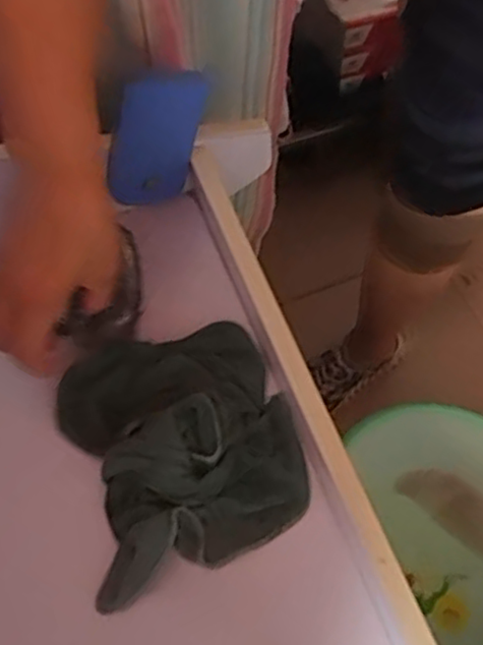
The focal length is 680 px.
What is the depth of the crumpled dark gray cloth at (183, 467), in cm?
46.4
